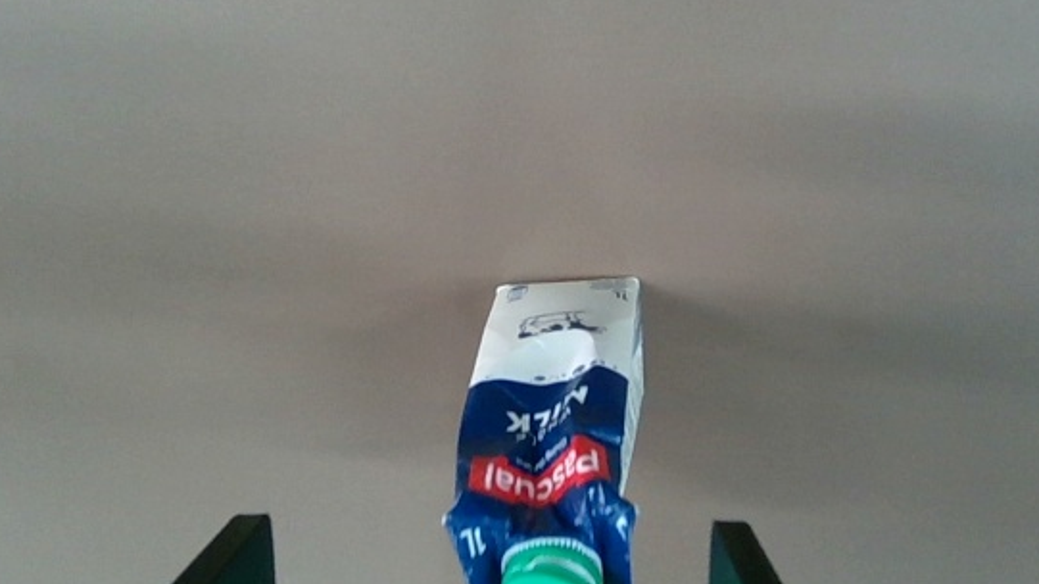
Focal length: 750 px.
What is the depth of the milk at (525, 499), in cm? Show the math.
Physical size: about 5.2 cm
Opposite edges: (453, 502), (622, 496)
Size in pixels = sqrt((622 - 453)^2 + (502 - 496)^2) = 169 px
Distance = focal length * physical size / size in pixels = 750 * 5.2 / 169 = 23.1 cm
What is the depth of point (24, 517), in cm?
48.5
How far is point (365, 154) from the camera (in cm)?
37.5
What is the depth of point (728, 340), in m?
0.395
